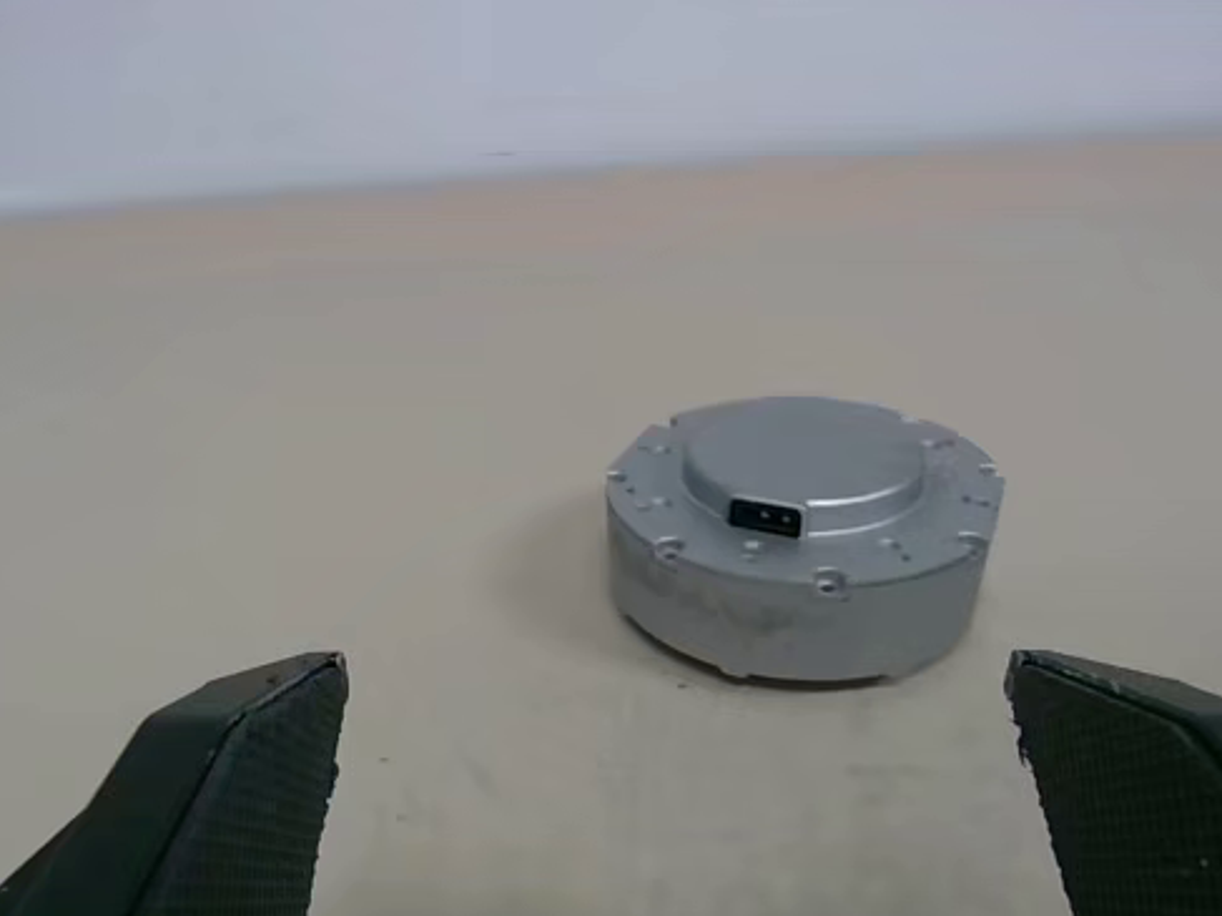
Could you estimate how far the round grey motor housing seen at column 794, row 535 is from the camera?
19.9 centimeters
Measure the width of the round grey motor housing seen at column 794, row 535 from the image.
7.9 centimeters
